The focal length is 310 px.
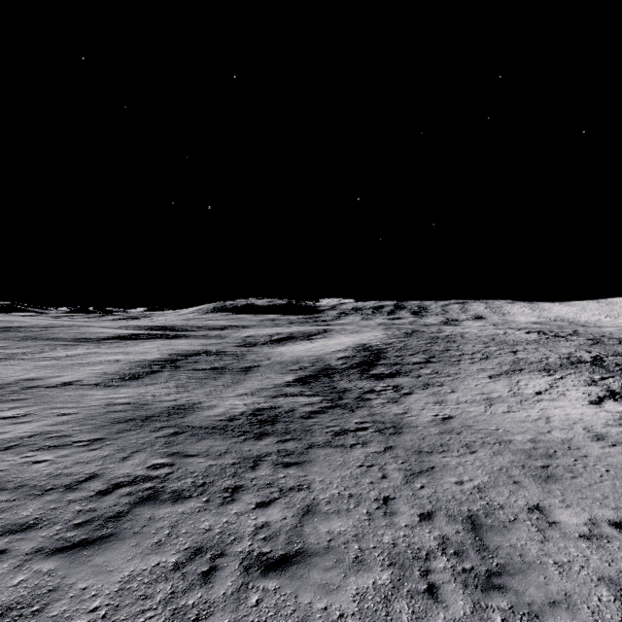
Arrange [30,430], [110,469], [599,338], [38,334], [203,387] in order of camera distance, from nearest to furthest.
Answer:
[110,469] < [30,430] < [203,387] < [599,338] < [38,334]

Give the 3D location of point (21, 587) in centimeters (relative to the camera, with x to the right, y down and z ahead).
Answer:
(-490, 469, 527)

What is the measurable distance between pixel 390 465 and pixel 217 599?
6.85 meters

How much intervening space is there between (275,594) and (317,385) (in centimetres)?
1658

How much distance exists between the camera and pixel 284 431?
1324cm

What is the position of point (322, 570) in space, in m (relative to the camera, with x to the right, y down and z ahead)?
(0.22, 5.02, 6.00)

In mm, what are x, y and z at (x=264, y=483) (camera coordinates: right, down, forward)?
(-1330, 4971, 8961)

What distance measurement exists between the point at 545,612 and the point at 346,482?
4.93m

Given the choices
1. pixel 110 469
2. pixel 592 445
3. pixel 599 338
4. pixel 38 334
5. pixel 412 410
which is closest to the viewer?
pixel 110 469

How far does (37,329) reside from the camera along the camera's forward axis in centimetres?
4756

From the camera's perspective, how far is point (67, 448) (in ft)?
34.3

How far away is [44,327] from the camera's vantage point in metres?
51.9

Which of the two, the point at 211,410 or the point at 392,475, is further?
the point at 211,410

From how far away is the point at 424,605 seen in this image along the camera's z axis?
5395mm

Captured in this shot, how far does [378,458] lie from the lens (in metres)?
11.1

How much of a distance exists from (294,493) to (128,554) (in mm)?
3998

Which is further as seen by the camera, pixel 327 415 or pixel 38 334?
pixel 38 334

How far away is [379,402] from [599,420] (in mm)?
10739

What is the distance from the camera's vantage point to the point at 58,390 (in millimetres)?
17594

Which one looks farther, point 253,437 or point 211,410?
point 211,410

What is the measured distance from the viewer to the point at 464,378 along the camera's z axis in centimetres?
2412

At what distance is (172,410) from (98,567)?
9.57 metres

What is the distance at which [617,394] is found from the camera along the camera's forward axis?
19891 millimetres
